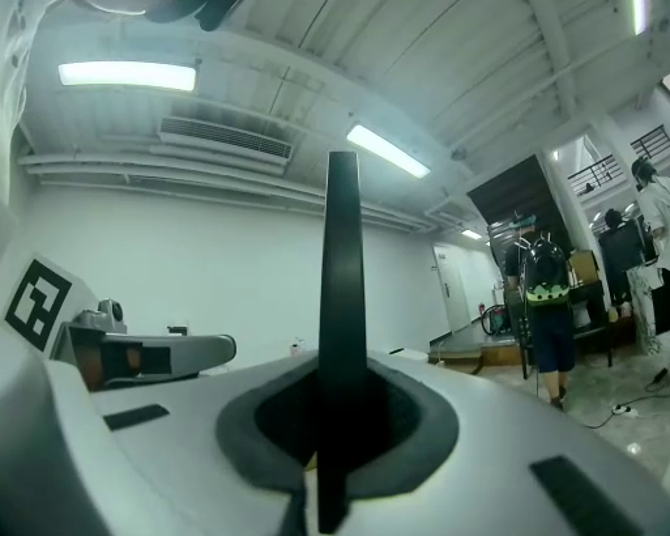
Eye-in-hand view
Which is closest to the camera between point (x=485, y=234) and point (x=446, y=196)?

Point (x=446, y=196).

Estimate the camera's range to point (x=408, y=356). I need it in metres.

About 2.26m.

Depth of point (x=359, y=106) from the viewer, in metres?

About 1.51m.

